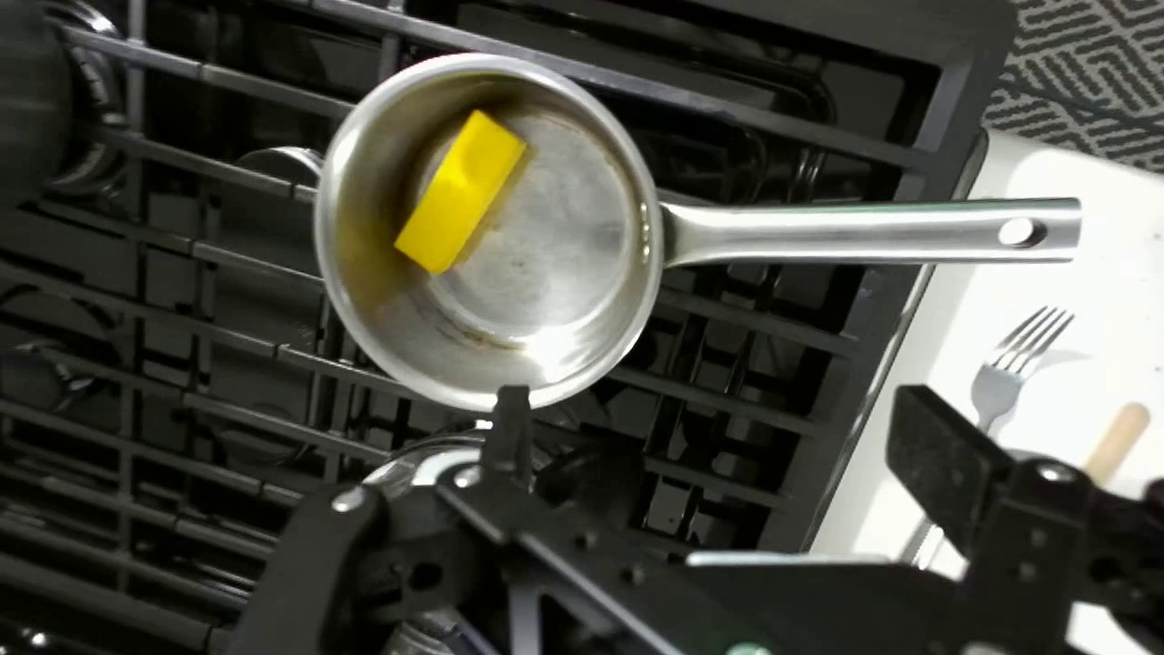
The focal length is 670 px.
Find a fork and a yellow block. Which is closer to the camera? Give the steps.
Fork: at (1005, 372), depth ≈ 41.0 cm
Yellow block: at (460, 191), depth ≈ 33.6 cm
Comparison: 33.6 < 41.0
Closer to the camera: yellow block
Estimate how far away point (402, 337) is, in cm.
33.1
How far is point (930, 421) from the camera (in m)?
0.141
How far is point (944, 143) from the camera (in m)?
0.336
